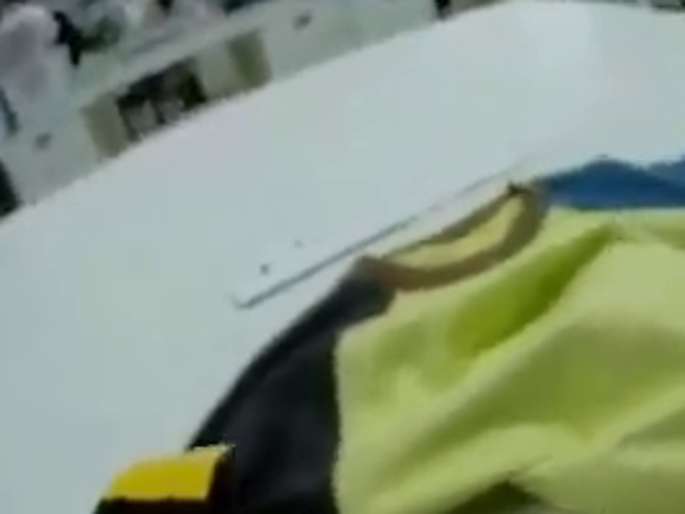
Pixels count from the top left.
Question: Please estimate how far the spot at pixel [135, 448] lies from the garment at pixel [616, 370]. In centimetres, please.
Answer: Just about 25.9 centimetres.

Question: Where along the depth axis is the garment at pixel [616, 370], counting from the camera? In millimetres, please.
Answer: The garment at pixel [616, 370] sits about 180 millimetres away.

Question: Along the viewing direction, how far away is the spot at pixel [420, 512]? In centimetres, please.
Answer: I'd estimate 19.0 centimetres.

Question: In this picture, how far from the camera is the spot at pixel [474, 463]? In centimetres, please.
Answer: Around 19.4 centimetres.

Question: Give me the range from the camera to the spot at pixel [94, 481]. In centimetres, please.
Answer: The depth is 27.9 centimetres.

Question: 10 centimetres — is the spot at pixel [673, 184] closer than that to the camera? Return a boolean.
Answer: False

